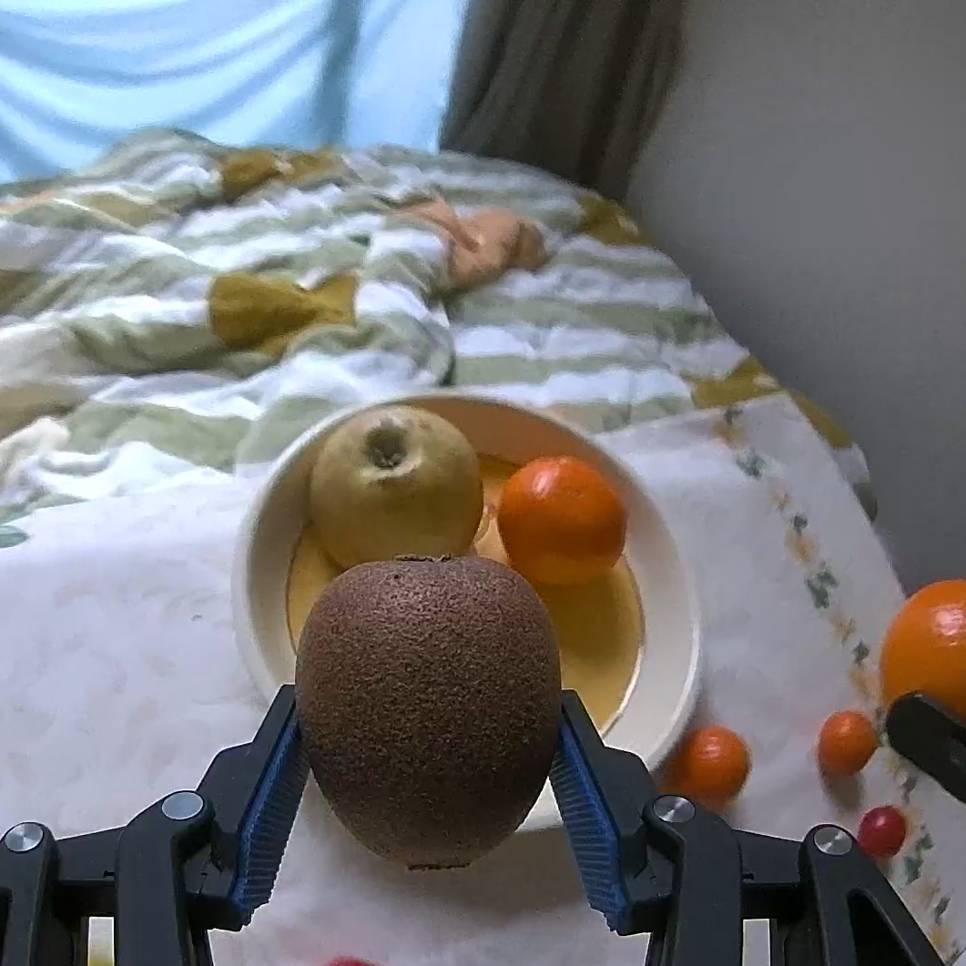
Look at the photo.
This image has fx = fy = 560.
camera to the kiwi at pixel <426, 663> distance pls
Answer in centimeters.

9 cm

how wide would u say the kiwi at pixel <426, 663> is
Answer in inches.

2 in

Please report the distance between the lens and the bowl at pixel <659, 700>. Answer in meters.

0.22 m

